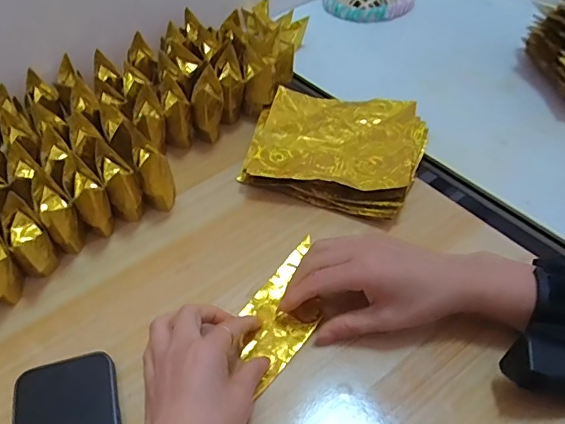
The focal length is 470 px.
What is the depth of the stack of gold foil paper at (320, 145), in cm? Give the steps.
Edges: (257, 121), (416, 168)
True size ≈ 17.0 cm
Apparent size = √((416 − 257)² + (168 − 121)²) = 166 px
Depth = focal length × true size ÷ apparent size = 470 × 17.0 ÷ 166 = 48.1 cm
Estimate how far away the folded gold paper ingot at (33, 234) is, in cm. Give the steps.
Edges: (5, 198), (52, 272)
True size ≈ 7.5 cm
Apparent size = √((52 − 5)² + (272 − 198)²) = 88 px
Depth = focal length × true size ÷ apparent size = 470 × 7.5 ÷ 88 = 40.1 cm
